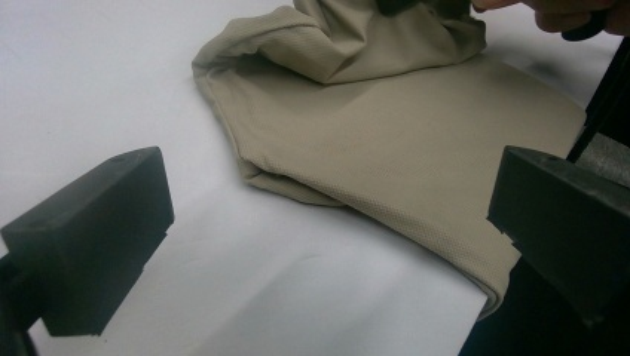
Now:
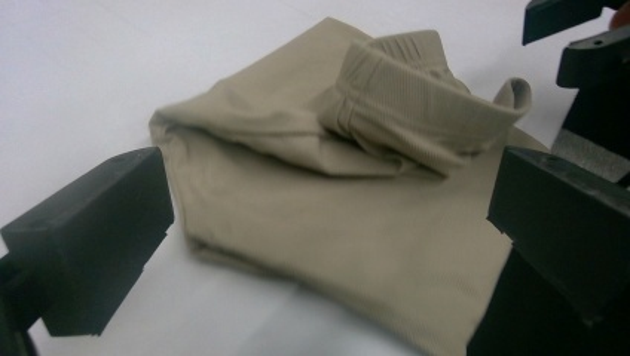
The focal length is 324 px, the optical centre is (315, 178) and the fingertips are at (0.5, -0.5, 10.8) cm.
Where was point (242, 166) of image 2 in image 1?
[283, 100]
